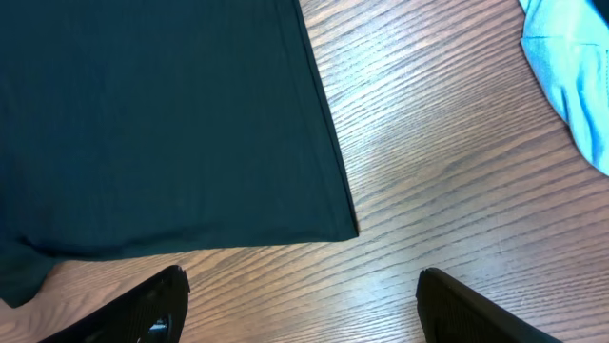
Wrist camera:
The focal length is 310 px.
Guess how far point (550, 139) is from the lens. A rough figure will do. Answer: 9 inches
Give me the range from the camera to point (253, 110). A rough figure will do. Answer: 12 inches
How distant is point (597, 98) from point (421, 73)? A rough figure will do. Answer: 4 inches
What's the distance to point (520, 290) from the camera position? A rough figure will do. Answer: 10 inches
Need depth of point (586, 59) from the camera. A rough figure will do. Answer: 8 inches
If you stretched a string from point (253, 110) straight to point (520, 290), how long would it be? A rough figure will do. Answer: 11 inches
